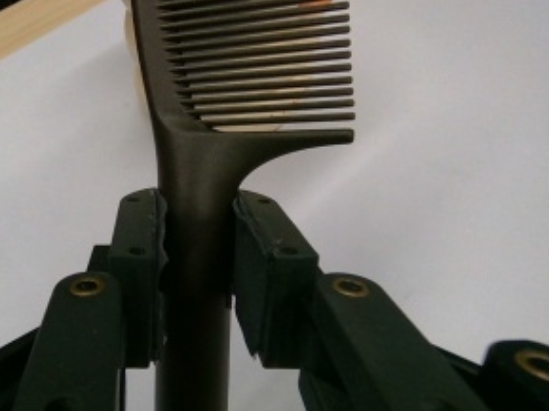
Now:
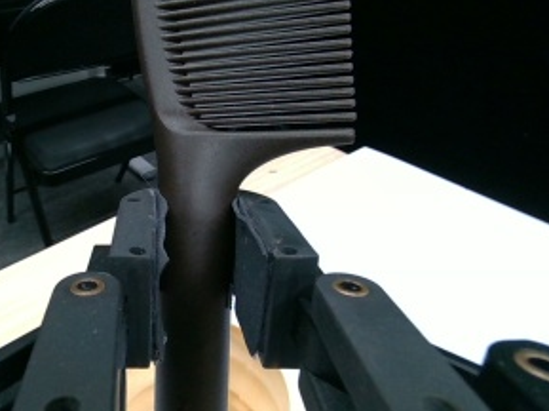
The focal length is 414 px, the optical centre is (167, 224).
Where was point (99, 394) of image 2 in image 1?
on the gripper
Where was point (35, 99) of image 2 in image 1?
out of view
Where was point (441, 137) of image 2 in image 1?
out of view
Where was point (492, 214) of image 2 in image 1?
out of view
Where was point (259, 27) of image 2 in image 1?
moved
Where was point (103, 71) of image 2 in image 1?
out of view
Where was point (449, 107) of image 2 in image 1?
out of view
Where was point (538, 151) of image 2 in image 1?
out of view
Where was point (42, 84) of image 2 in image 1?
out of view
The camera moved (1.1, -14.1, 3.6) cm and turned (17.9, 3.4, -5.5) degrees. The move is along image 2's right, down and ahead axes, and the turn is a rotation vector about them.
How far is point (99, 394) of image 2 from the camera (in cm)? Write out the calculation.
In image 1: it moves with the camera, so can't triangulate
Depth by eye ≈ 5.2 cm
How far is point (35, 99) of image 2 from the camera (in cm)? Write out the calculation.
In image 1: out of view, so can't triangulate
Depth by eye ≈ 114.4 cm
